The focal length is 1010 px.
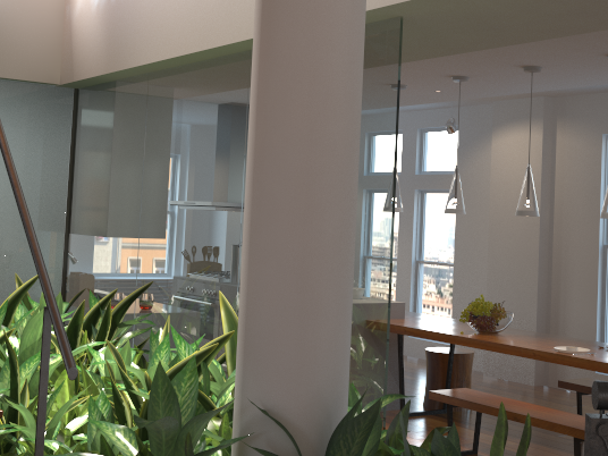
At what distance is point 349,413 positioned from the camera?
2750 millimetres

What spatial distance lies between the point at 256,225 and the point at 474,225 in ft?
25.1

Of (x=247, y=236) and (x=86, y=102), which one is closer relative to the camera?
(x=247, y=236)

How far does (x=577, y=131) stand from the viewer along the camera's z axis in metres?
9.09

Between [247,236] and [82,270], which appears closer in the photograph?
[247,236]

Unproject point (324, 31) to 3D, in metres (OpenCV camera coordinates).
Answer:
(0.06, -0.55, 2.78)

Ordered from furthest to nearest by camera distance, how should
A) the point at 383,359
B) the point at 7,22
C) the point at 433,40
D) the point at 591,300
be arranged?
the point at 591,300 → the point at 7,22 → the point at 433,40 → the point at 383,359

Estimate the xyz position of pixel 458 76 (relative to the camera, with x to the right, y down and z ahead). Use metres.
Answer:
(1.11, -1.08, 7.09)

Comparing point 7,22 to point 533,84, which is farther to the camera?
point 533,84

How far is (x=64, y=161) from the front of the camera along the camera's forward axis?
22.6 ft

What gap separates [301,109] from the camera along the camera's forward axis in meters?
2.78

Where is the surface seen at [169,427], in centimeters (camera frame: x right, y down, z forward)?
(-35, 52, 274)

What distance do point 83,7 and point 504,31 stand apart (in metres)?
3.32

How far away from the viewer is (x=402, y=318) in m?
7.93

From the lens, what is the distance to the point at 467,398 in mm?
6276

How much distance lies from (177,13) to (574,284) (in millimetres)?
5202

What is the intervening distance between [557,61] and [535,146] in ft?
10.4

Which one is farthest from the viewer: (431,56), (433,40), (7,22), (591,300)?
(591,300)

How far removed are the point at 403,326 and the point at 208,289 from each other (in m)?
2.56

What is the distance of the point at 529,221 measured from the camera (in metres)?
9.42

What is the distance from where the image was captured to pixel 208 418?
2.76 metres

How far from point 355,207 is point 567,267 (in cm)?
667

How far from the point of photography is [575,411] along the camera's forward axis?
26.7ft
